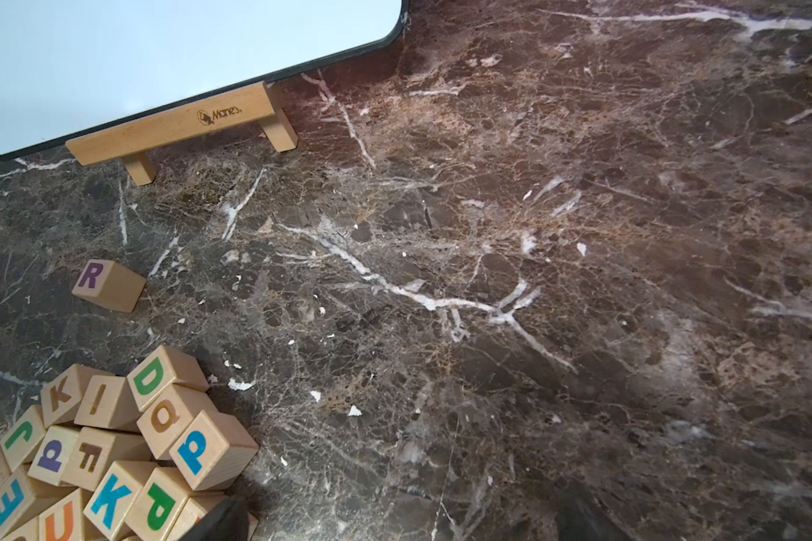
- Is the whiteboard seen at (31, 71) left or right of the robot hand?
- Left.
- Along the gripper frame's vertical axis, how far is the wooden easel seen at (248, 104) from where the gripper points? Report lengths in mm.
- Go 104 mm up.
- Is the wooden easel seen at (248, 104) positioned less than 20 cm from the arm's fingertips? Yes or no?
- no
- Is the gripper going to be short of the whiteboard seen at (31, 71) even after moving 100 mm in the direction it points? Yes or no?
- yes
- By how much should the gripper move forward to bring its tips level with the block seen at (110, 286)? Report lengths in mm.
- 185 mm in the pointing direction.
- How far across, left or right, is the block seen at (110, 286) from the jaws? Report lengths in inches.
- 8.8 in left or so.
